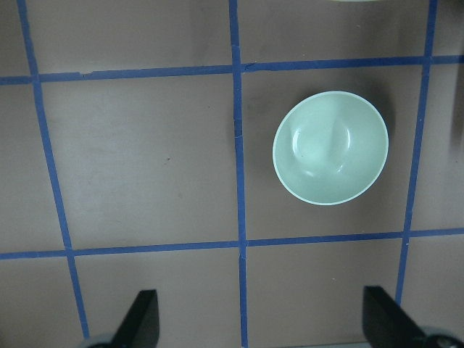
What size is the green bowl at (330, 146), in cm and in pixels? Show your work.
True size: about 13.2 cm
Edge pixels: (272, 148), (387, 148)
Size in the image = 387 - 272 = 115 px
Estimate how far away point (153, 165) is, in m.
0.444
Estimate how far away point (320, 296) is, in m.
0.513
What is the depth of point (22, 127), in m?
0.423
